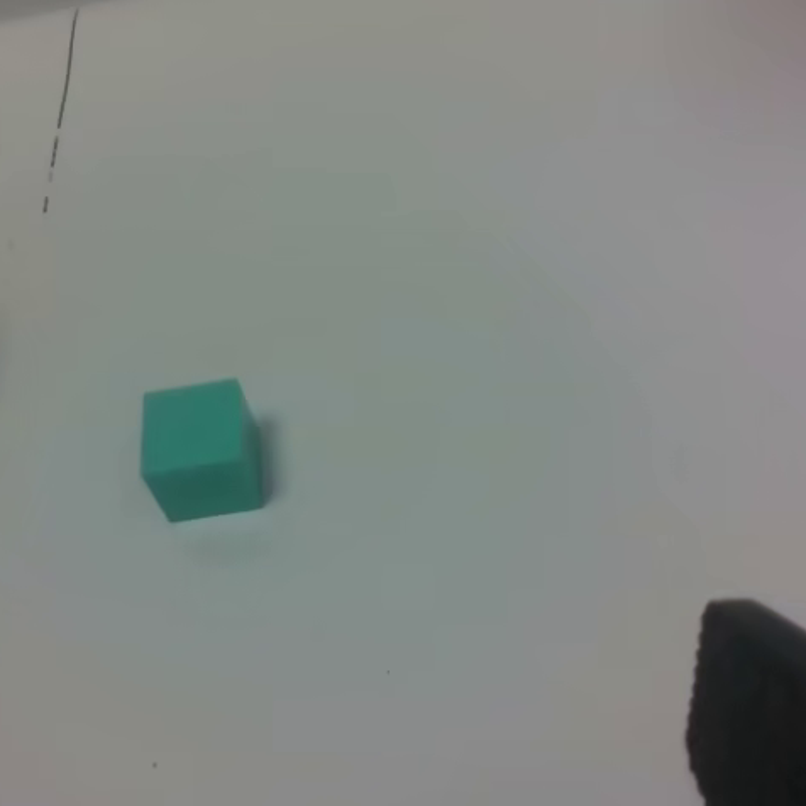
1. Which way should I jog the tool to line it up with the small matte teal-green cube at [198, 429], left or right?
left
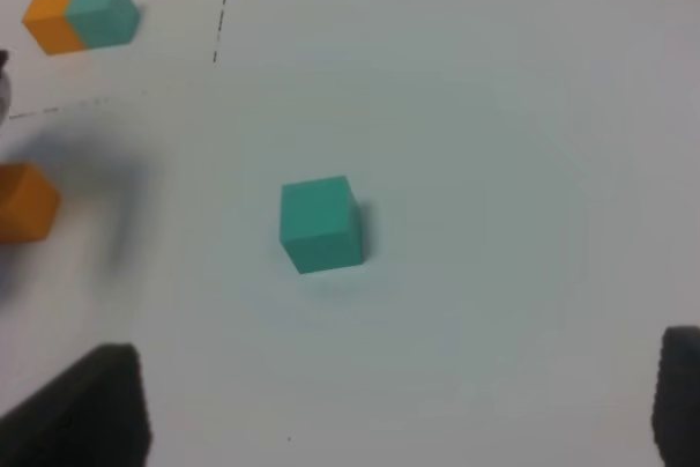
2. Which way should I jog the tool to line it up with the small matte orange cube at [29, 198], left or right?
left
